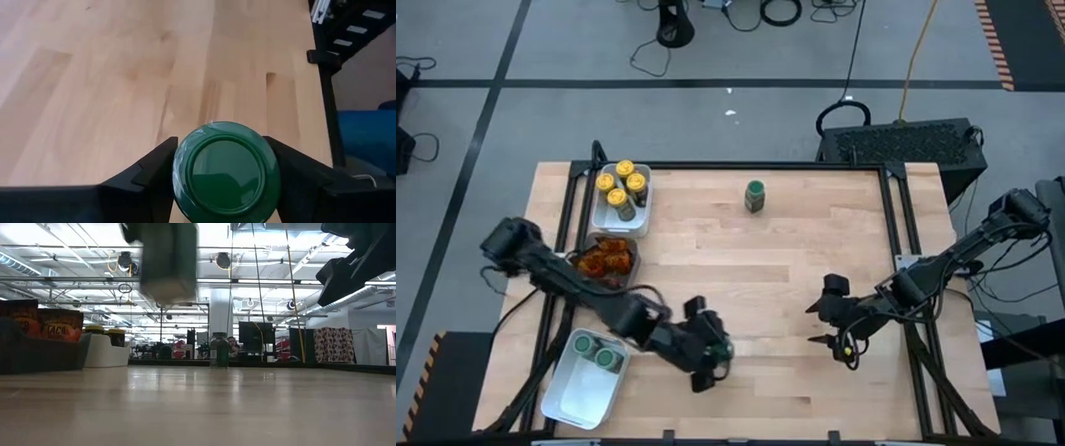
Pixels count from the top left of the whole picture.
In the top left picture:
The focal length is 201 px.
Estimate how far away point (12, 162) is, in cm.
21.2
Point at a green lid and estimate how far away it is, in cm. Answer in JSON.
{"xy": [226, 175], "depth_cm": 7.9}
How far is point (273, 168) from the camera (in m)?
0.081
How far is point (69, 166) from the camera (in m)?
0.218
